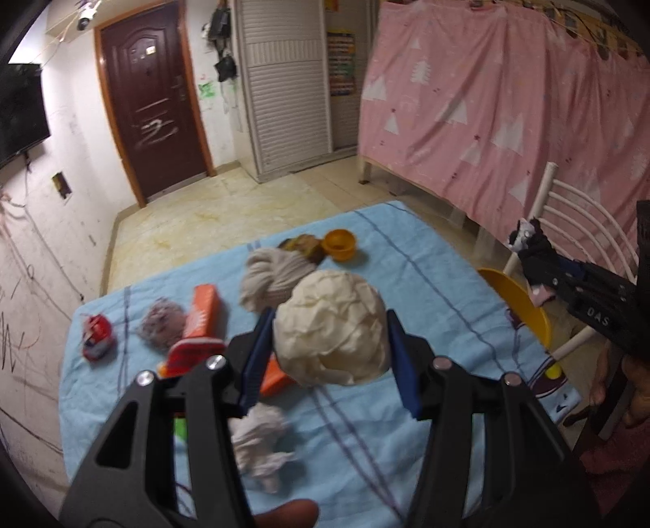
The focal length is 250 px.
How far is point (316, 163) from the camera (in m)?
2.288
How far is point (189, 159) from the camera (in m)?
2.121
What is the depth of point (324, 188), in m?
1.970
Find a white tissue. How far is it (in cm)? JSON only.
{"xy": [330, 336], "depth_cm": 8.7}
